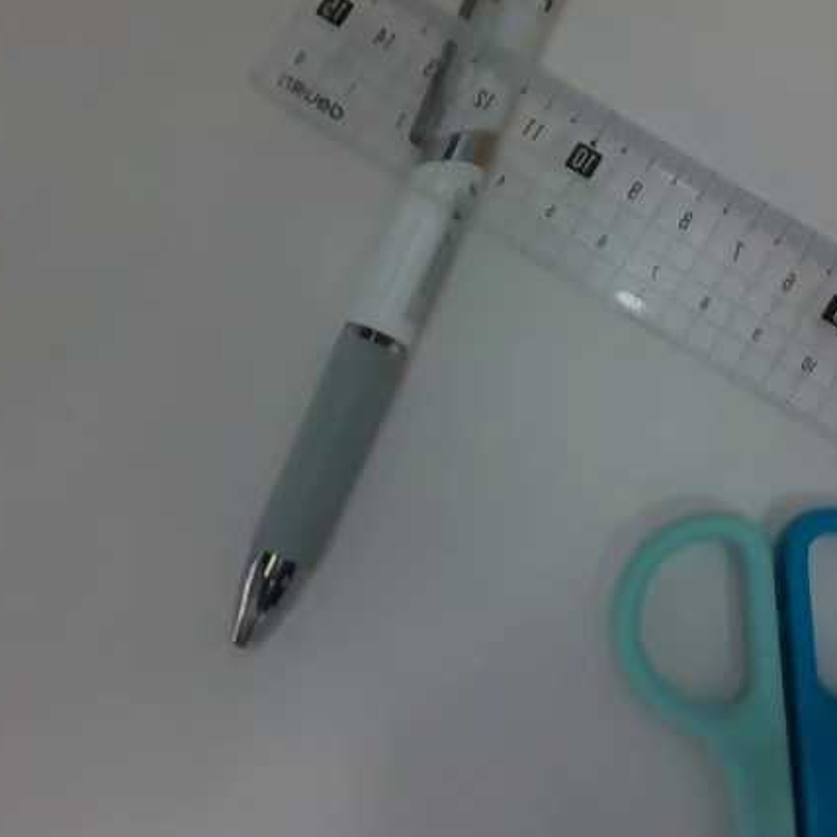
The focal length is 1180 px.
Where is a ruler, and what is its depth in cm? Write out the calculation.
Position in the image: (681, 249)
Edges: (662, 337), (749, 191)
Span in pixels = √((749 − 662)² + (337 − 191)²) = 170 px
Physical span ≈ 3.0 cm
Distance from the camera = focal length × physical span / span in pixels = 1180 × 3.0 / 170 = 20.8 cm
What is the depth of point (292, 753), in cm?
19.1
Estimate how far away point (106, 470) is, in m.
0.200
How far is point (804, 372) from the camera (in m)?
0.197
